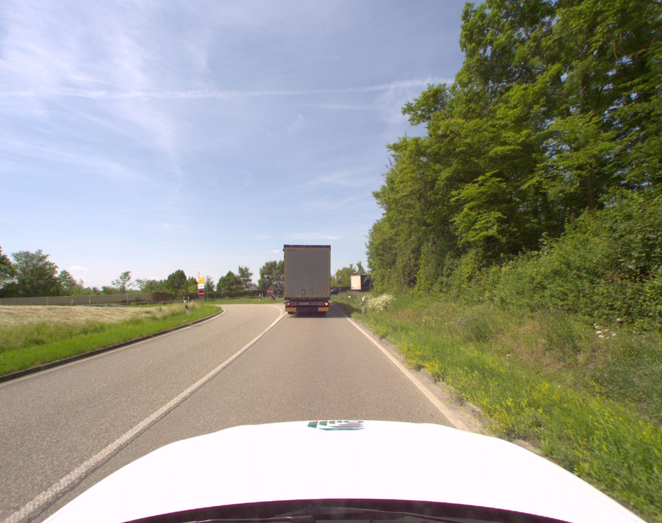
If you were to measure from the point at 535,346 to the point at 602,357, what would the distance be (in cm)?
176

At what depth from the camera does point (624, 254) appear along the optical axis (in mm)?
6669

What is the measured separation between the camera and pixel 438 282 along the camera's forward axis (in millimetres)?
17079

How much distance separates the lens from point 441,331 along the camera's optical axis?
11005 mm

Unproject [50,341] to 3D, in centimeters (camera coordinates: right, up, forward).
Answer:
(-840, -239, 1012)

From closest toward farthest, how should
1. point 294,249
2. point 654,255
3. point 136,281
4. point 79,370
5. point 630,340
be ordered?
point 630,340 < point 654,255 < point 79,370 < point 294,249 < point 136,281

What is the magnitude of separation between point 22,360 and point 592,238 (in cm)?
1227

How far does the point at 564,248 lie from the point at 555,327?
2.46m

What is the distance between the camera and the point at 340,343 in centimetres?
981

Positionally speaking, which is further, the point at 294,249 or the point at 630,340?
the point at 294,249

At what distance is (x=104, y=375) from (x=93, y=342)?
11.6 feet

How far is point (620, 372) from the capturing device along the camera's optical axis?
4.80 metres

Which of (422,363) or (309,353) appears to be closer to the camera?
(422,363)

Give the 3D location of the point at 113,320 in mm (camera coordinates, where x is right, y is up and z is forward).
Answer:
(-10741, -2888, 16729)

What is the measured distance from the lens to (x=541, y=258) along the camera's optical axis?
28.8 feet

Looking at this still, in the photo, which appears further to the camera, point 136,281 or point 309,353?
point 136,281

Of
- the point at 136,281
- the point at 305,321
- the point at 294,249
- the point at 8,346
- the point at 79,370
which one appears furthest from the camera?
the point at 136,281

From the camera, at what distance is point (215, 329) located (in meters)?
13.7

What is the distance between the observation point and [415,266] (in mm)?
22997

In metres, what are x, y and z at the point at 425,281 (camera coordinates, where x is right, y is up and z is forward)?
(5.30, -1.15, 19.28)

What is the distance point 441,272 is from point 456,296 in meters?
2.72

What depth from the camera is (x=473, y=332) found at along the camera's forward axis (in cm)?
915

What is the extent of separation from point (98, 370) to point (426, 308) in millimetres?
13165
